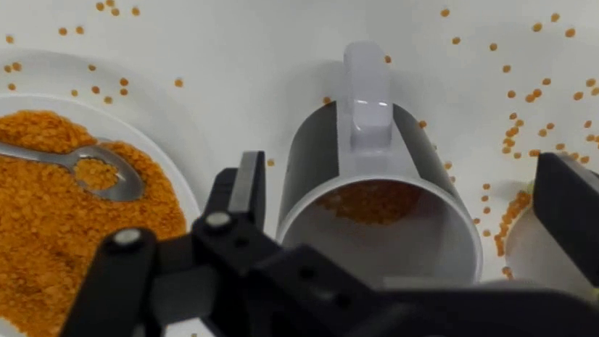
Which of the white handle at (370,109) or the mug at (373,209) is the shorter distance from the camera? That's the white handle.
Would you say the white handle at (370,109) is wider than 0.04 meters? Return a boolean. false
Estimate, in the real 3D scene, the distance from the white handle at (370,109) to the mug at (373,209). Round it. roughly 12 centimeters
